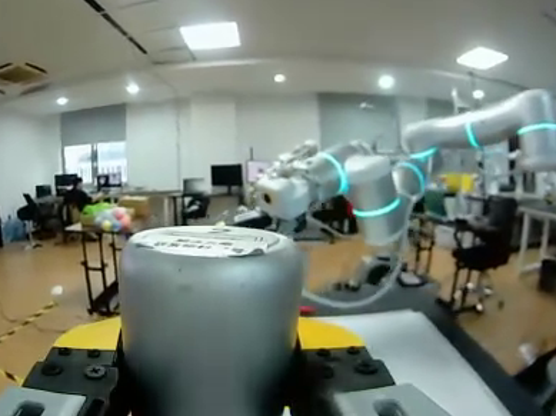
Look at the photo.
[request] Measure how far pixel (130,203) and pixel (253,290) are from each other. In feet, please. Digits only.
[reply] 9.0
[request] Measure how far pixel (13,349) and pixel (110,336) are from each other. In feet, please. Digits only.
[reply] 7.2
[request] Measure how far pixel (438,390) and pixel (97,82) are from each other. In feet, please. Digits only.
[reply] 15.3
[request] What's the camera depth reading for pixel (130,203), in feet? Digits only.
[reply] 8.2
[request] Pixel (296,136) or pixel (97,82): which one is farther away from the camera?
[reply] pixel (296,136)
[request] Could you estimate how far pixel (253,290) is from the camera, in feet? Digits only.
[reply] 0.2
